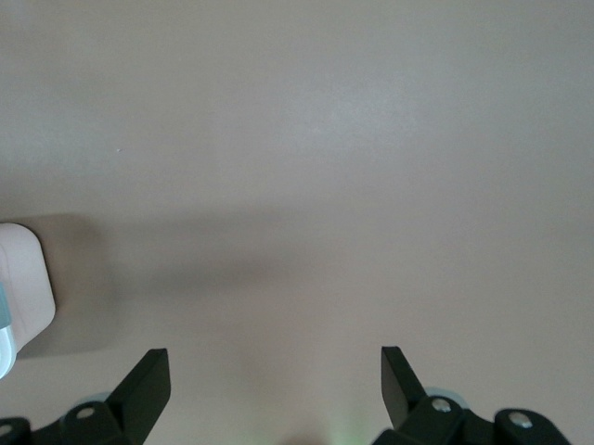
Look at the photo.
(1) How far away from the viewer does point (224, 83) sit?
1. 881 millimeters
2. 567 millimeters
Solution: 2.
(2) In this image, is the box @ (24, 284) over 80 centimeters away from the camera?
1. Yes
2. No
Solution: 2.
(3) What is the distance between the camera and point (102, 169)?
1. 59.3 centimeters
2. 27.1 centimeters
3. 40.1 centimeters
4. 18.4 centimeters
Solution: 1.
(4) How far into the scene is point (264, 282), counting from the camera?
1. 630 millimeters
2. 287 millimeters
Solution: 1.
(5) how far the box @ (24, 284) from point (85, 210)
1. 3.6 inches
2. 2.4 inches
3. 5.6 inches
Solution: 3.
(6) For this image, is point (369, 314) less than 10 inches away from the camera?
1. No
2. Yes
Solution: 1.
